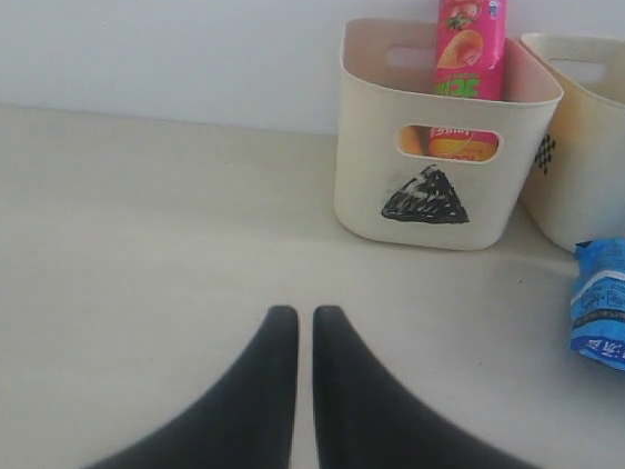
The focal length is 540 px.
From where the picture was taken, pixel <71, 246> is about 447 mm away.
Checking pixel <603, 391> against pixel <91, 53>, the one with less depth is pixel <603, 391>.
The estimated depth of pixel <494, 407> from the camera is 352 mm.
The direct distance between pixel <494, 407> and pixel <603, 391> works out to 80 mm.
